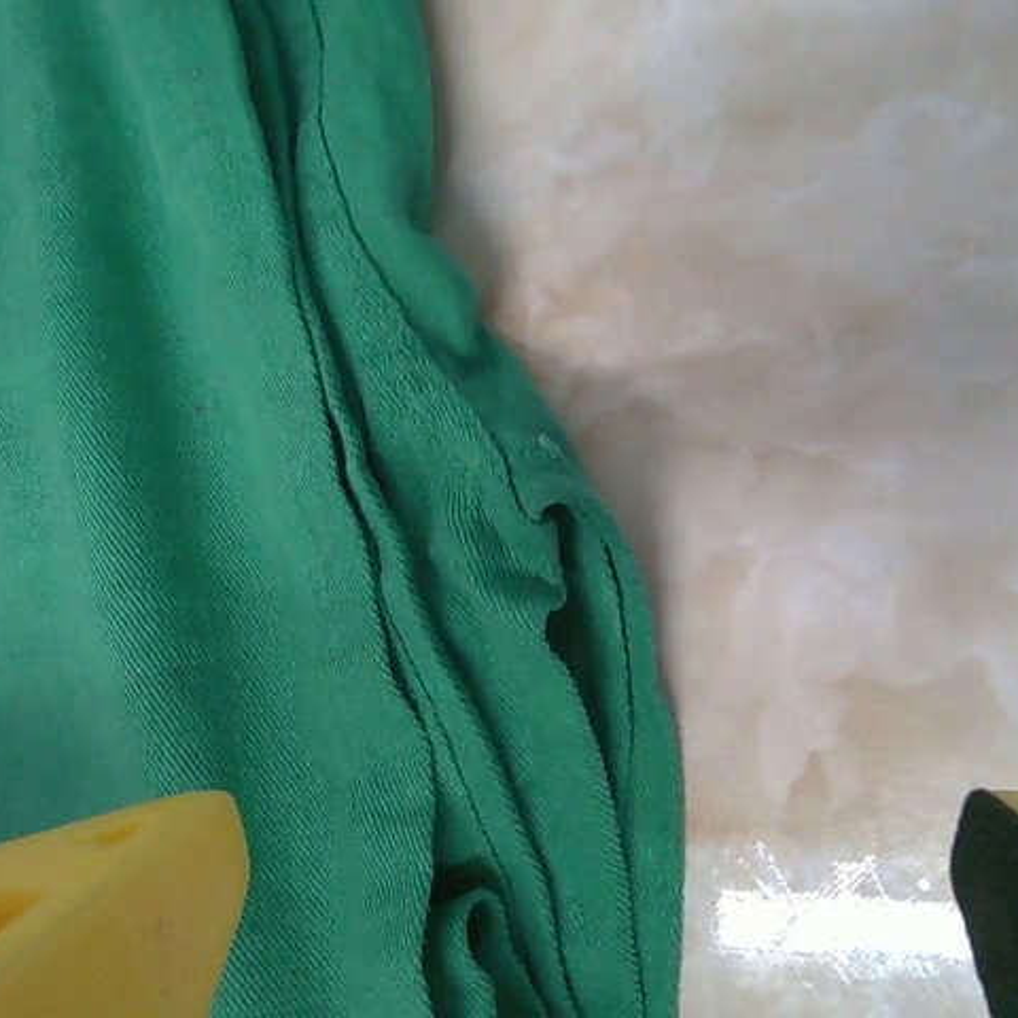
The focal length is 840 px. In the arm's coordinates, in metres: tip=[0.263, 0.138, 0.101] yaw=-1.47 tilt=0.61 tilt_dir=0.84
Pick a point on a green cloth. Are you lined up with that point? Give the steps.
Green cloth: pixel (272, 541)
Where the gripper would land if it went straight down: (786, 680)
Error right in the image ≈ -0.114 m
Error up in the image ≈ 0.029 m
Image right, in the arm's axes = (cos(yaw), sin(yaw)) = (cos(-1.47), sin(-1.47)) = (0.101, -0.995)
Image up, in the arm's axes = (-sin(yaw), cos(yaw)) = (0.995, 0.101)
Move = error right * image right + error up * image up = -0.114 * (0.101, -0.995) + 0.029 * (0.995, 0.101) = (0.017, 0.116) m
New position = tip + move = (0.263, 0.138) + (0.017, 0.116) = (0.280, 0.254) m
Distance to move = sqrt(0.017^2 + 0.116^2) = 0.117 m
Lined up (within 0.02 m)? 0.117 >= 0.02, so no
